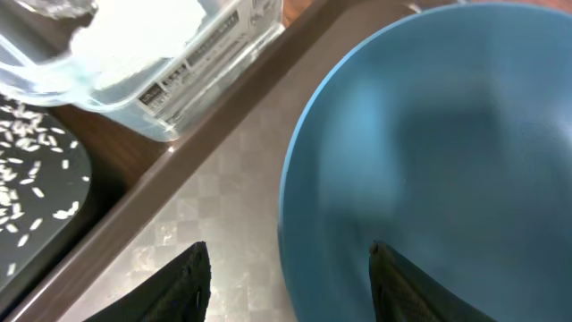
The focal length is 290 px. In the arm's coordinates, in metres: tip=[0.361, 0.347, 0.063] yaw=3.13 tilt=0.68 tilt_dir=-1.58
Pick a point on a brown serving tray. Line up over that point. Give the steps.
Brown serving tray: pixel (144, 169)
Spot straight below the gripper: (282, 259)
Gap right in the image: about -0.079 m
Gap up in the image: about 0.045 m
Image right, in the arm's axes = (cos(yaw), sin(yaw)) = (cos(3.13), sin(3.13)) = (-1.000, 0.012)
Image up, in the arm's axes = (-sin(yaw), cos(yaw)) = (-0.012, -1.000)
Move = gap right * image right + gap up * image up = -0.079 * (-1.000, 0.012) + 0.045 * (-0.012, -1.000) = (0.078, -0.046) m
Goal = tip + move = (0.361, 0.347) + (0.078, -0.046) = (0.439, 0.301) m
Length of the move = sqrt(0.078^2 + (-0.046)^2) = 0.091 m
Lined up before the move (within 0.02 m)? 0.091 >= 0.02, so no
